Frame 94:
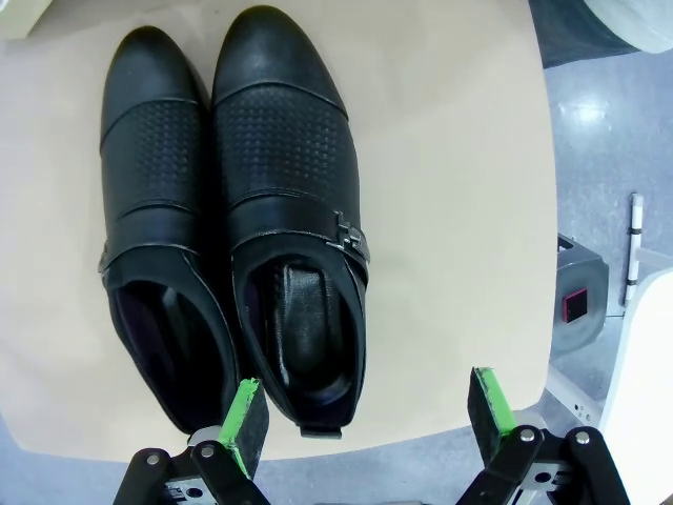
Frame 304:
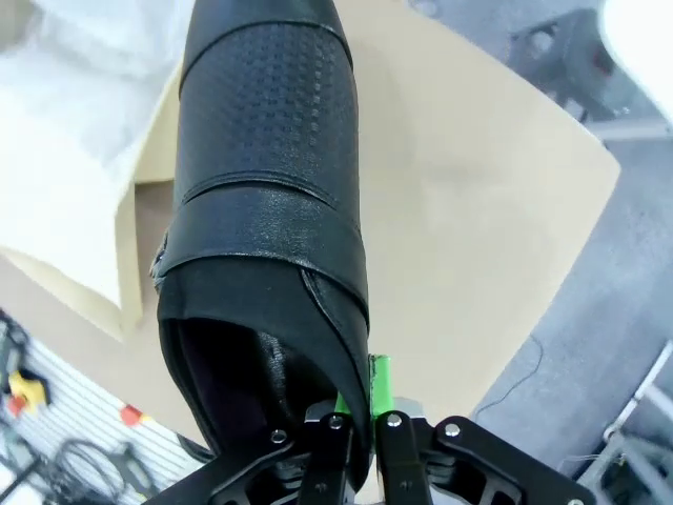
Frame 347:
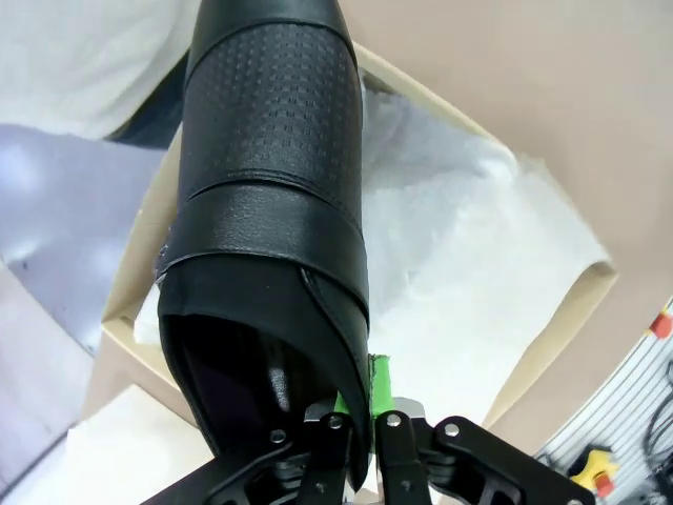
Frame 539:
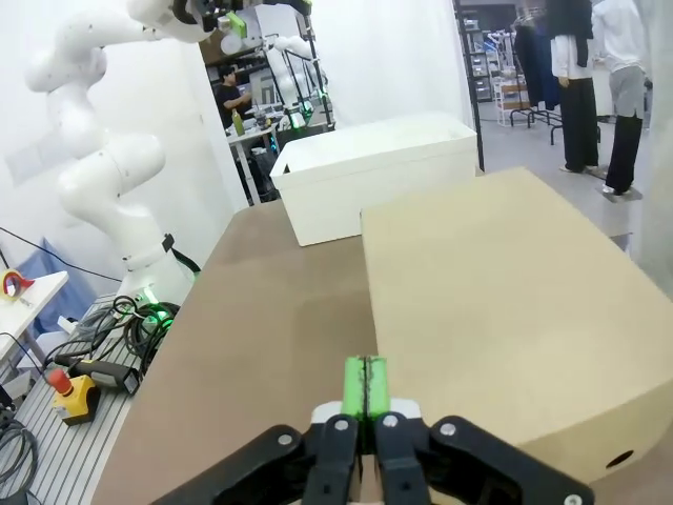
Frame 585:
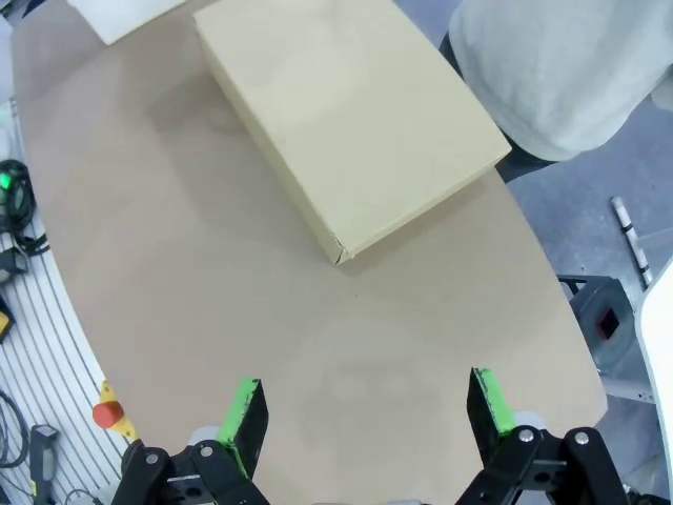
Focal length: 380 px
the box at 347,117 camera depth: 0.354 m
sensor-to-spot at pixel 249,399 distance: 0.122 m
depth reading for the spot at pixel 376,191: 0.347 m
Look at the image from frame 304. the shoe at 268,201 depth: 0.099 m
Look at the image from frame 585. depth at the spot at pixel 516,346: 0.461 m
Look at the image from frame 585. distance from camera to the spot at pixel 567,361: 0.465 m
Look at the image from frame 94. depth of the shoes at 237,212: 0.182 m
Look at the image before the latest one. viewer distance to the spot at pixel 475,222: 0.368 m
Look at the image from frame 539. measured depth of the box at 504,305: 0.259 m
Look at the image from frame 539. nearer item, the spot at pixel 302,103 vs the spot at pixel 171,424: the spot at pixel 171,424
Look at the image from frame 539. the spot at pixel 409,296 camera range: 0.299 m
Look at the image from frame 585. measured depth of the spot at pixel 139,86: 0.471 m
